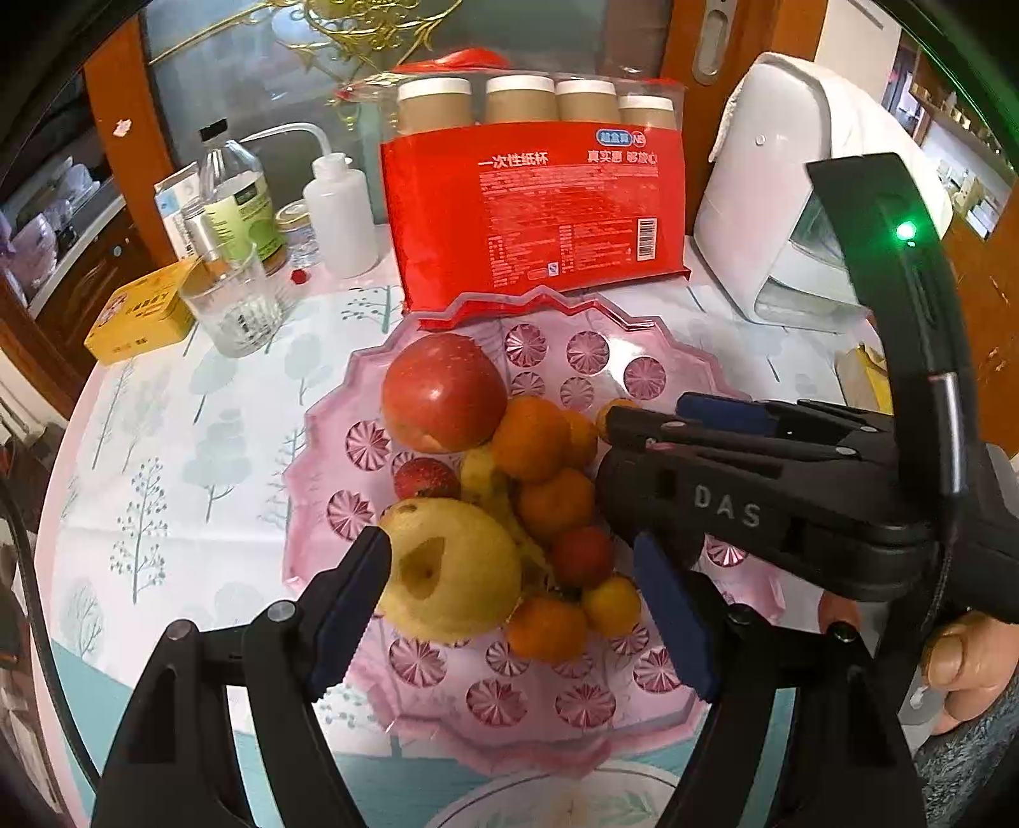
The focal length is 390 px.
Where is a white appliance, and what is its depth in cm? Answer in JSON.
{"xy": [765, 239], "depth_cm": 27.6}
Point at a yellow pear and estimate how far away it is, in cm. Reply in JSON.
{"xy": [454, 576], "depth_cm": 14.9}
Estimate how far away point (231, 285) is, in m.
0.246
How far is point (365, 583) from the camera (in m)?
0.093
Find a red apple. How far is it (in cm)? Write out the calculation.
Position in the image: (444, 392)
Opposite edges: (381, 393), (506, 393)
Size in pixels = 506 - 381 = 125 px
Physical size: about 6.5 cm
Depth = focal length * physical size / size in pixels = 390 * 6.5 / 125 = 20.3 cm
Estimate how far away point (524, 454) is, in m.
0.198
